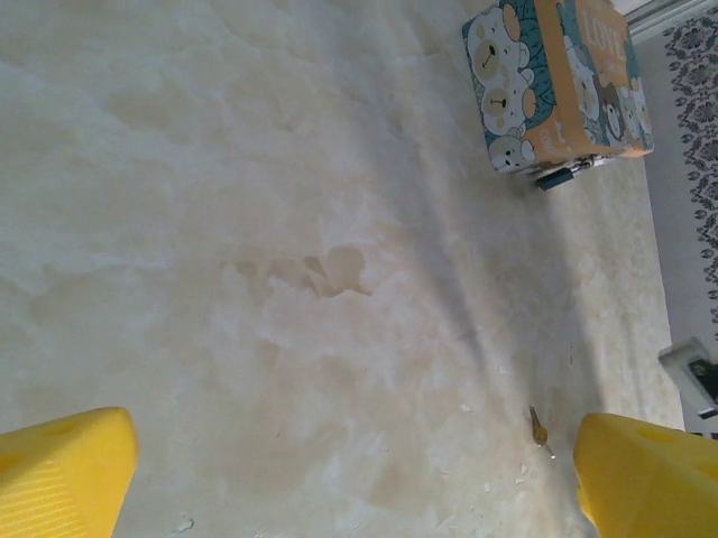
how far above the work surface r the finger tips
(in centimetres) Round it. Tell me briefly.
The tips are 10 cm up.
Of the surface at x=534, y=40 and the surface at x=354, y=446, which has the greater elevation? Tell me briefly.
The surface at x=534, y=40 is higher.
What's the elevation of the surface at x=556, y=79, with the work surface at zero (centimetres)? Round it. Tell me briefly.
Its height is 6 cm.
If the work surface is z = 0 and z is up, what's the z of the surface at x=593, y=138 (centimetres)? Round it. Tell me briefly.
It's 7 cm up.
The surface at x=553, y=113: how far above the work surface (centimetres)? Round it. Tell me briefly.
It's 6 cm up.
